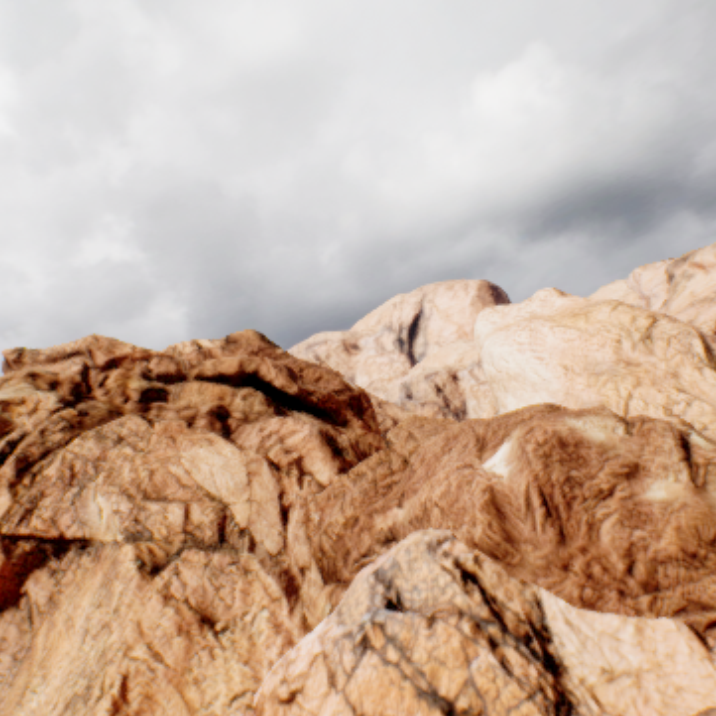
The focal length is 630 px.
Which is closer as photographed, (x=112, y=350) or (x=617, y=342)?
(x=617, y=342)

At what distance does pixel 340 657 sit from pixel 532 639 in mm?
6999

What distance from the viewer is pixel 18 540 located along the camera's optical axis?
31115mm

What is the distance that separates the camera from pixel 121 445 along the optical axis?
3458 centimetres

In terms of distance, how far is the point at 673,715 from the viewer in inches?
895

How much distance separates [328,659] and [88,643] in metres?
10.8

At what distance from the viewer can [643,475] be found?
27.1 m

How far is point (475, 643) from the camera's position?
23.9 m

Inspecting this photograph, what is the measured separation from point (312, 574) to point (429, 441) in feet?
28.7

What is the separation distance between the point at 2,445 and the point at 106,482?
5.77m

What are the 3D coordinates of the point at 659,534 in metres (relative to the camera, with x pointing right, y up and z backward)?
(11.83, -6.75, -25.70)

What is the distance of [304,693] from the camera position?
2469cm

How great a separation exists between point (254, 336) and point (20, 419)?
22.2 metres

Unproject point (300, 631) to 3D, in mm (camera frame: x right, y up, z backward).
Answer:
(-2508, -11967, -30443)

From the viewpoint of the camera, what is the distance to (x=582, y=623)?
2543 cm

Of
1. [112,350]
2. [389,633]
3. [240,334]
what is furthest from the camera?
[240,334]

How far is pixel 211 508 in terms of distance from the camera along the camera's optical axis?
1322 inches

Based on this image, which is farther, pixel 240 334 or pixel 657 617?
pixel 240 334

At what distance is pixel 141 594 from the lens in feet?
96.2

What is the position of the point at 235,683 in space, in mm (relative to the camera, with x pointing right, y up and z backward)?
(-4949, -12992, -28155)

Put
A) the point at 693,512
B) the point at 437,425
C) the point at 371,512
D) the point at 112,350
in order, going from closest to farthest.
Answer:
1. the point at 693,512
2. the point at 371,512
3. the point at 437,425
4. the point at 112,350

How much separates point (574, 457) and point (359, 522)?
1086 centimetres

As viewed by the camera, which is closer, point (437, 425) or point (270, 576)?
point (270, 576)
